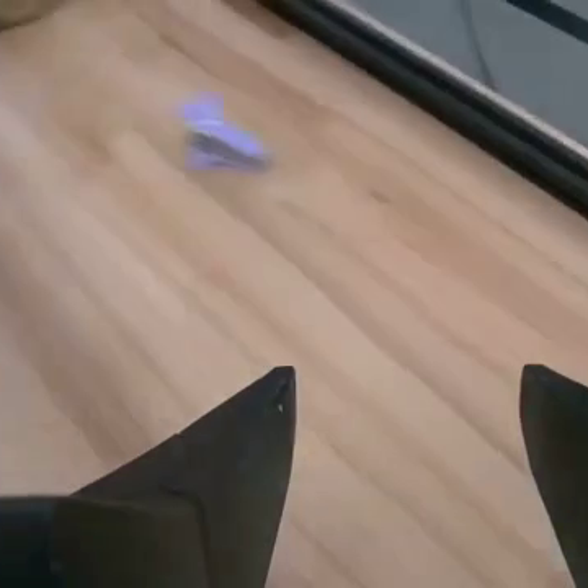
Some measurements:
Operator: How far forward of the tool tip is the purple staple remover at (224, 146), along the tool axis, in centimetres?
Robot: roughly 24.9 centimetres
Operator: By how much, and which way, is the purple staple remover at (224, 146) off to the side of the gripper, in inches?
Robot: 3.9 inches to the left
